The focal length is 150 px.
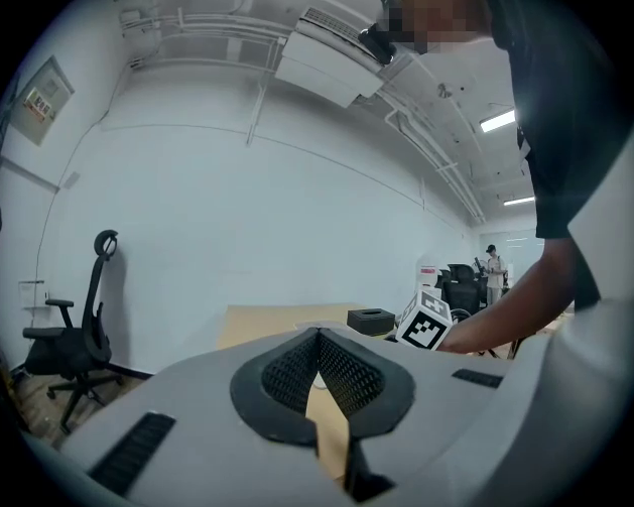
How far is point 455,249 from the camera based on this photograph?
271.4 centimetres

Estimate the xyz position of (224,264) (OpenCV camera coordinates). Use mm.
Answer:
(-636, 77, 950)

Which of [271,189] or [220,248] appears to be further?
[271,189]

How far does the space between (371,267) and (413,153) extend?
7.676ft

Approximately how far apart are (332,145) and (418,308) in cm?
169.3

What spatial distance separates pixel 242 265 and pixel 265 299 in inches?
11.79

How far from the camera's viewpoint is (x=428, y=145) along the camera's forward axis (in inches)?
60.87

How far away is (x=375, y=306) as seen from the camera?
152.9cm

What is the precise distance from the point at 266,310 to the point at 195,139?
1424 millimetres

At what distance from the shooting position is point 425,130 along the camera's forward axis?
1.32 meters

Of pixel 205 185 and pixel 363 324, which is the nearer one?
pixel 363 324

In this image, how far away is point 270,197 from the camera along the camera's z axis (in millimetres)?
1108

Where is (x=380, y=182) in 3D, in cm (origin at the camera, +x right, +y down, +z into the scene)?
(76.7, -85.5, 166.4)

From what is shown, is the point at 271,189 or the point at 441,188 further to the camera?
the point at 441,188

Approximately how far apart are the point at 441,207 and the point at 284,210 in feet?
10.21

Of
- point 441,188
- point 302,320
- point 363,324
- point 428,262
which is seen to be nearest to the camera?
point 363,324

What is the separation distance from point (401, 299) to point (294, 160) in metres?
1.97

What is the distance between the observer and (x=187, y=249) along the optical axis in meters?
0.84

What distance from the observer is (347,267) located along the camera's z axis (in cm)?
138.4

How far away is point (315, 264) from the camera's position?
1247 millimetres

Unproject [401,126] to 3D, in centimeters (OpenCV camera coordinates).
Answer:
(100.5, -151.3, 135.3)

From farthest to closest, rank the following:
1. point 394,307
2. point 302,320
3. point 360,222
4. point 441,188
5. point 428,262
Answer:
1. point 441,188
2. point 428,262
3. point 394,307
4. point 360,222
5. point 302,320

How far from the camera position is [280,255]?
1126 mm
